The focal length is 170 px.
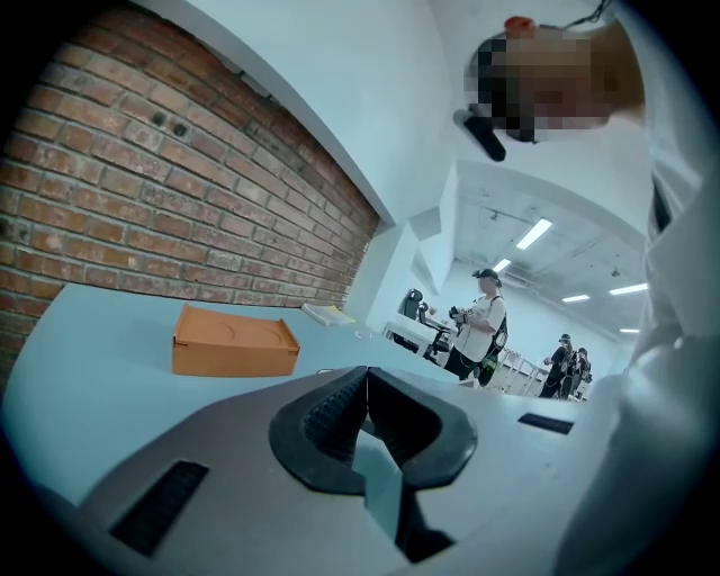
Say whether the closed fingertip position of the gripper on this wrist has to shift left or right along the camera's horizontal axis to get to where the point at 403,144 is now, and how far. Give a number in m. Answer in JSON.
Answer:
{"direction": "right", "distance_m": 0.213}

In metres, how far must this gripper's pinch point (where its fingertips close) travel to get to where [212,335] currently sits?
0.295

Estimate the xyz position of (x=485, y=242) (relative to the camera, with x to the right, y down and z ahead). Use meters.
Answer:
(2.907, -1.034, 3.420)

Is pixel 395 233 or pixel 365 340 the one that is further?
pixel 395 233

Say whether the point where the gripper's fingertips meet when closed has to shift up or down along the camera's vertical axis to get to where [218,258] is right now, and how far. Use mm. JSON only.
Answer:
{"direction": "up", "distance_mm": 140}

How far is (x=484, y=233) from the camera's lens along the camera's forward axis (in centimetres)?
309.9

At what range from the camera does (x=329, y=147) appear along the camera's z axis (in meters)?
0.511

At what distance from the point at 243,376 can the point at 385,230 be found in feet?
3.390

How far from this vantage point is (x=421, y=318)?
2668 mm

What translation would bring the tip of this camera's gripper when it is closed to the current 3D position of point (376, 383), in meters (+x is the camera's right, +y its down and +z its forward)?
(0.001, 0.005, -0.016)

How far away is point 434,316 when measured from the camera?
3254mm

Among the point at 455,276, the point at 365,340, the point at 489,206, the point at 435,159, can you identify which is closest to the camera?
the point at 365,340

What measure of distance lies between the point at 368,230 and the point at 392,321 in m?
0.811

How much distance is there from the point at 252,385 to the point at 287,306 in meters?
0.498

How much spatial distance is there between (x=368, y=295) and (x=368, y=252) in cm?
27.8

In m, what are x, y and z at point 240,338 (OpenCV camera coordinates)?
(-0.227, 0.097, 0.273)

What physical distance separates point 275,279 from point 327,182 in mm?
459

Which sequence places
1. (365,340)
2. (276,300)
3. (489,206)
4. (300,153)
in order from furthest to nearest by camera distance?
1. (489,206)
2. (365,340)
3. (276,300)
4. (300,153)

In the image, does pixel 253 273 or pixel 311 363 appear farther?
pixel 253 273

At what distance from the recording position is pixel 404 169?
2.736 feet

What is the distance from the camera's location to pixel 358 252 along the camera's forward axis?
1.029 m

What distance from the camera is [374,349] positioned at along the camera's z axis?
689mm

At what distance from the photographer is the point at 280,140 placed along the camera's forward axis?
1.382 feet

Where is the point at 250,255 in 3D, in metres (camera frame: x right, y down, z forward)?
(-0.377, -0.104, 0.514)

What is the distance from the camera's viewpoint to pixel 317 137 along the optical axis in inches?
18.32

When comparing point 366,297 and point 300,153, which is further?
point 366,297

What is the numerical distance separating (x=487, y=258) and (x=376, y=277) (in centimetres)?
463.4
